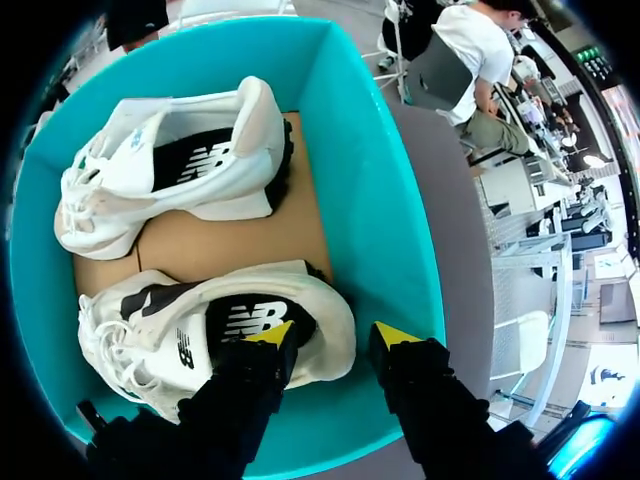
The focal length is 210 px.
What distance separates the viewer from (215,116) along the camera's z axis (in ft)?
0.41

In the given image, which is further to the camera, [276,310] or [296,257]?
[296,257]

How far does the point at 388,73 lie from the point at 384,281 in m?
1.86

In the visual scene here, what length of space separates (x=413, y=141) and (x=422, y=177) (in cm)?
6.3

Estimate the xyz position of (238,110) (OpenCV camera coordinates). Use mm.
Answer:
(-71, -100, 120)

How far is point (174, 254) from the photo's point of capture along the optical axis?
166 mm

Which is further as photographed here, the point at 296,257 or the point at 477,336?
the point at 477,336

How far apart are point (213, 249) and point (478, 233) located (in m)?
0.40

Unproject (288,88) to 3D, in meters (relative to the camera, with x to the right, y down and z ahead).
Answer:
(-0.049, -0.167, 0.173)

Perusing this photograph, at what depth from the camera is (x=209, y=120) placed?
128 millimetres

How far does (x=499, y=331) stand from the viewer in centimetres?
149.6

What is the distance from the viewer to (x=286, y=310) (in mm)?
154

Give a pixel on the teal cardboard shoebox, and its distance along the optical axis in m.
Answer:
[385,210], 0.113 m

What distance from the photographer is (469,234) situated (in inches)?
12.06

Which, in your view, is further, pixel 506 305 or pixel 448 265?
pixel 506 305

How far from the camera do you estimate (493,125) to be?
0.67m

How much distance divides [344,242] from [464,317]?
26.7 centimetres

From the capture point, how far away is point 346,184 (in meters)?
0.15
